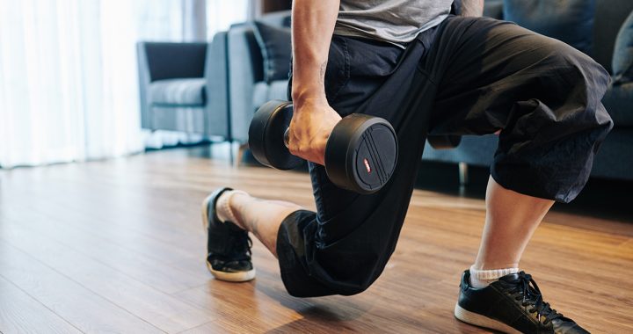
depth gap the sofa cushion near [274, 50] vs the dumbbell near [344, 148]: 2.43 m
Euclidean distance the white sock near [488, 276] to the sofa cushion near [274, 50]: 2.31 m
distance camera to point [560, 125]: 1.72 m
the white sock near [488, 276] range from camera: 1.90 m
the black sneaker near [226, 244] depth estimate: 2.19 m
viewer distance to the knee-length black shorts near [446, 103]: 1.88 m
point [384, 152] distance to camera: 1.65 m
